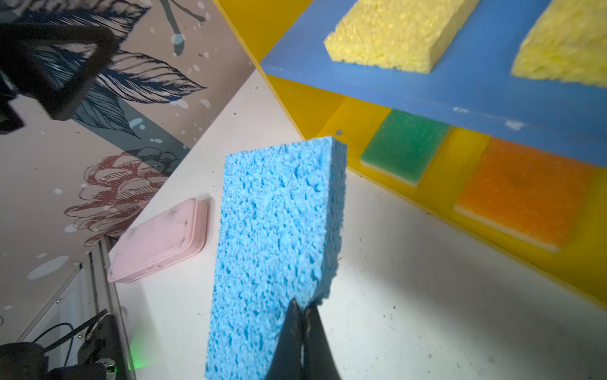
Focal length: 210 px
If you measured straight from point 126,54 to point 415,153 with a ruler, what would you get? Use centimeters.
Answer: Close to 55.0 cm.
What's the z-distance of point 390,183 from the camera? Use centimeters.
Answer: Roughly 24.4 cm from the viewpoint.
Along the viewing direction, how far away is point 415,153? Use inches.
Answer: It's 8.8 in away.
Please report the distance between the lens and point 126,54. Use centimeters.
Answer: Its depth is about 42.1 cm.
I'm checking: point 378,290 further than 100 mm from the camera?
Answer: Yes
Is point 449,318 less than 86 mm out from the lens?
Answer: No
